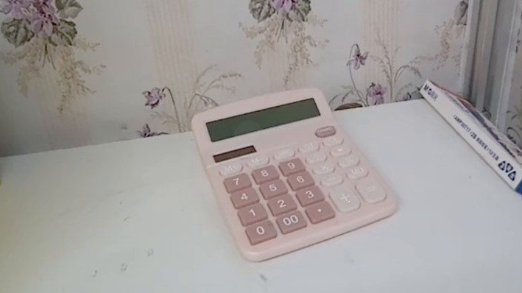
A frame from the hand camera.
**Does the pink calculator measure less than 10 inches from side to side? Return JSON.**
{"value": true}

